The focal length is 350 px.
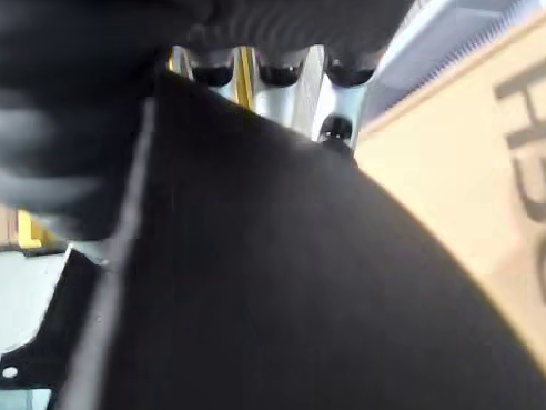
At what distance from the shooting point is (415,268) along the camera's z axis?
92 millimetres

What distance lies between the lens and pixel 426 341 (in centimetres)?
8.0

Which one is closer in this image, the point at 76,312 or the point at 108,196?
the point at 108,196

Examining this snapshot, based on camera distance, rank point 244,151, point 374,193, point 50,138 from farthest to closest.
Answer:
point 374,193 > point 244,151 > point 50,138

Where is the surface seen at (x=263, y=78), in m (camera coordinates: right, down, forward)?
(-0.003, -0.042, 0.117)

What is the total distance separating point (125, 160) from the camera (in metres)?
0.06

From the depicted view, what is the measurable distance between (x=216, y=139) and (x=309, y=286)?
0.04 metres

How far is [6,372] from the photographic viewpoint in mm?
115

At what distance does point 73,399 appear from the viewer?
0.11 metres

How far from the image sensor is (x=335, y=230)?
0.08 m

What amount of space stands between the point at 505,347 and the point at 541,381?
0.02 meters

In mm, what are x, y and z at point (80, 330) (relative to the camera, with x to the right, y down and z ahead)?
(-74, 49, 128)

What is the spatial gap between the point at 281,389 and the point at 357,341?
0.060 ft

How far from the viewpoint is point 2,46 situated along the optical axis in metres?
0.04

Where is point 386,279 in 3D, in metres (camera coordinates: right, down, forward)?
(0.025, 0.016, 0.082)

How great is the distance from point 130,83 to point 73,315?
0.11m

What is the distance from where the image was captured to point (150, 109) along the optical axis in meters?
0.07

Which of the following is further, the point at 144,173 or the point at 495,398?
the point at 495,398

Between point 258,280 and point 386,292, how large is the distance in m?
0.03

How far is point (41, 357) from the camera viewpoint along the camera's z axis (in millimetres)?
120

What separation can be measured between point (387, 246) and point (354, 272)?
0.02m

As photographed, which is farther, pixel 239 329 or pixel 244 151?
pixel 244 151

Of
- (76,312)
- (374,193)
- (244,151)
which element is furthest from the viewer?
(76,312)
